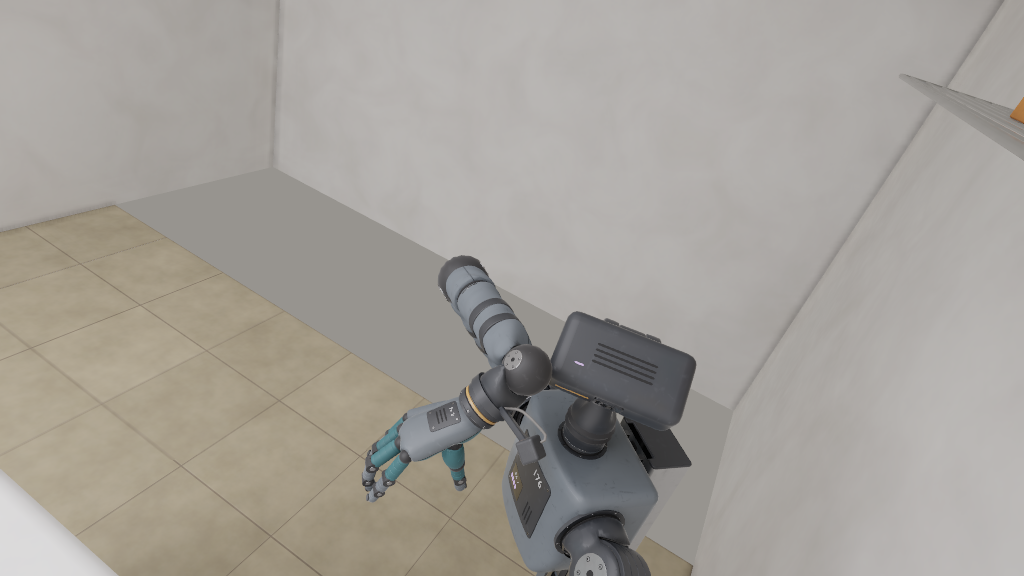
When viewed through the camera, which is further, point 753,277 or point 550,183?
point 550,183

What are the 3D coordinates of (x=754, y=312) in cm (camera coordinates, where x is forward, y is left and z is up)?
(294.0, -127.0, -12.8)

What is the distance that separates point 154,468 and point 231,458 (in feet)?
0.81

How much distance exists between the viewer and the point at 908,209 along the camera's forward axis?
6.257ft

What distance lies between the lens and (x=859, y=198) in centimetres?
253.0

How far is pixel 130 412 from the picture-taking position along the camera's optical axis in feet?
7.14

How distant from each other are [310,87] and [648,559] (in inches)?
135.24

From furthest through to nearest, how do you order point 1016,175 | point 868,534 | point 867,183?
point 867,183, point 1016,175, point 868,534

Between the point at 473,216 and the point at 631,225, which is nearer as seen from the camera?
the point at 631,225

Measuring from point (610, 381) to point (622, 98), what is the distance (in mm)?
2436

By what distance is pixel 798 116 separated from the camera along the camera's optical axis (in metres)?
2.52

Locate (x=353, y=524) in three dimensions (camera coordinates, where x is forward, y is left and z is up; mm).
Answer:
(2038, 575, -858)

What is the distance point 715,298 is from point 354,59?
2604 millimetres

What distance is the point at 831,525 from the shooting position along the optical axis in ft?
4.10

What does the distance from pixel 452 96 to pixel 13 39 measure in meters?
2.04

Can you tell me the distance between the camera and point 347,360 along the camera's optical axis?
272.5 centimetres

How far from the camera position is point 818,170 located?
2564 millimetres

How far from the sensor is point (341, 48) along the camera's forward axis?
3531mm

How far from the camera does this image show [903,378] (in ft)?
4.18

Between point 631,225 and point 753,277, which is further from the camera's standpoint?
point 631,225

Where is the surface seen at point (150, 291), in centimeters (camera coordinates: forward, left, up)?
(276.2, 177.8, -1.7)

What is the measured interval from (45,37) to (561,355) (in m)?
3.20

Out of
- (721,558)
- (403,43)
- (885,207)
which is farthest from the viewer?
(403,43)
